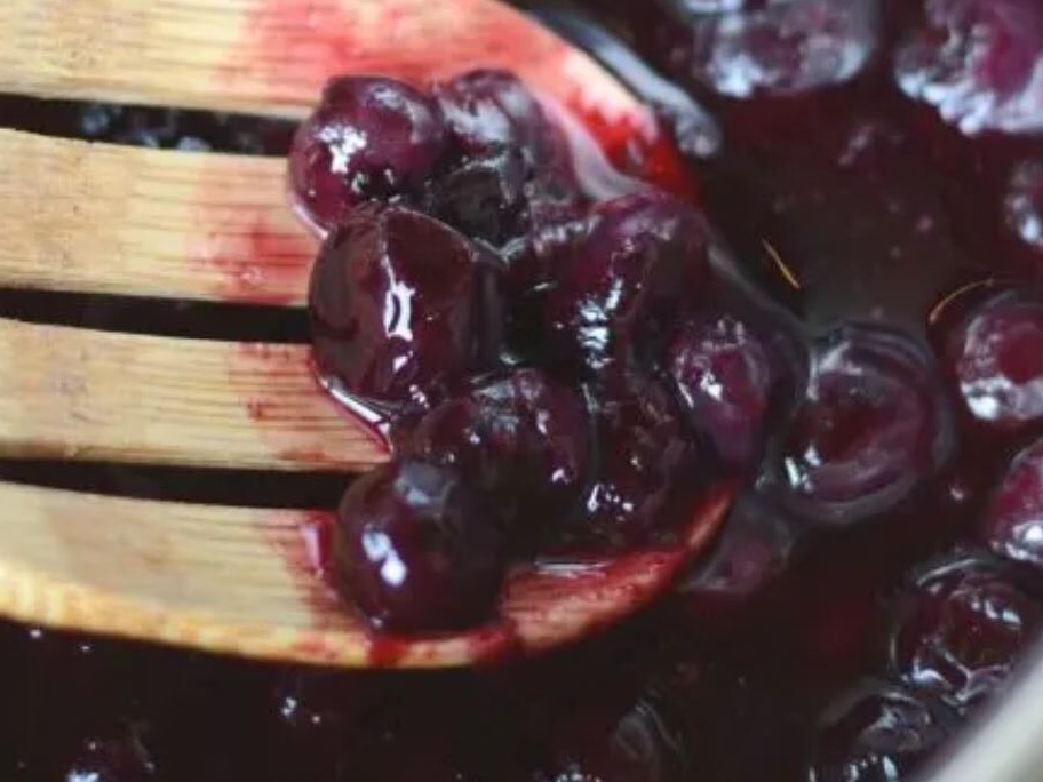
What is the depth value of the cooked blueberry near (403,306) (cm)?
=> 22.5 cm
how far away is the spot at pixel (802,468) from the camera in this shot
I need it in cm.
=> 23.8 cm
Give the depth of the spot at pixel (117,520) relative to the camera. I need it in cm.
=> 22.7 cm
Measure the straight-line distance from the spot at pixel (802,468) to the cooked blueberry near (403,306). I need it in cm.
=> 3.1 cm
How long would a straight line from the spot at pixel (117,520) to the spot at pixel (867,598) be (cm)?
=> 4.8 cm
Say the depth of the spot at pixel (867,598). I need it in cm.
=> 23.5 cm
From where this photo was taken, how far away is the spot at pixel (559,689) (cm)?
=> 23.2 cm
